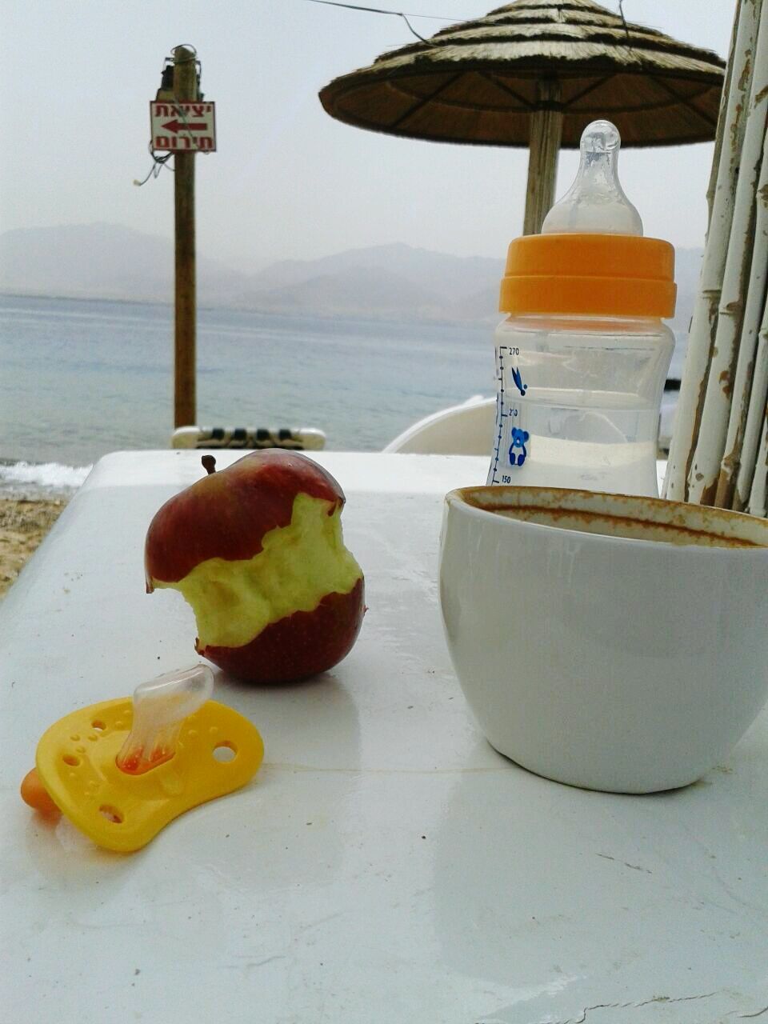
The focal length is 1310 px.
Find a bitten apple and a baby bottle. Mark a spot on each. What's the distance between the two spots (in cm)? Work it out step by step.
Bitten apple: at (262, 566), depth ≈ 37.2 cm
Baby bottle: at (582, 339), depth ≈ 48.3 cm
Offset across the image ≈ 13.4 cm
Depth offset = 48.3 - 37.2 = 11.1 cm
Total distance = √(offset across the image² + depth offset²) = √(13.4² + 11.1²) = 17.4 cm
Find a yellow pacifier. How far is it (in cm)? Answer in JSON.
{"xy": [142, 759], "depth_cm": 32.2}
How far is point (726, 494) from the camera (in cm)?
54.2
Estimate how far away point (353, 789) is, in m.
0.33
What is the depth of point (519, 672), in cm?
32.9
